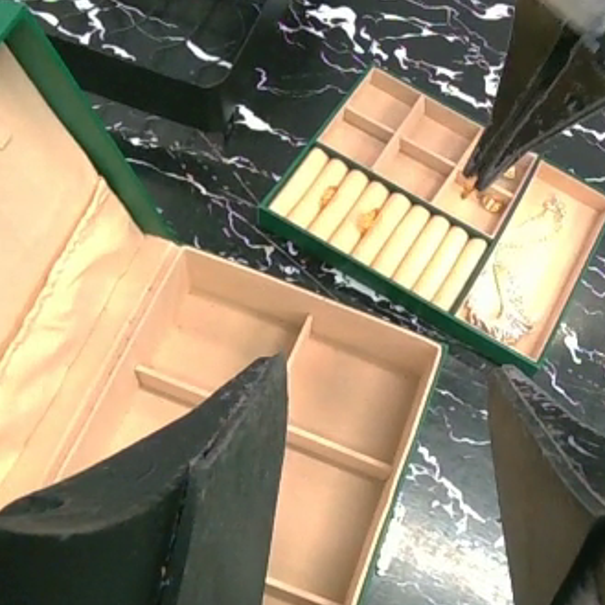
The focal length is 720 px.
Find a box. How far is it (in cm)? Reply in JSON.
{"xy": [484, 265], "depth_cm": 49.2}
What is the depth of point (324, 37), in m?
0.58
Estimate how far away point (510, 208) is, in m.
0.52
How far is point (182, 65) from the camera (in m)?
0.54
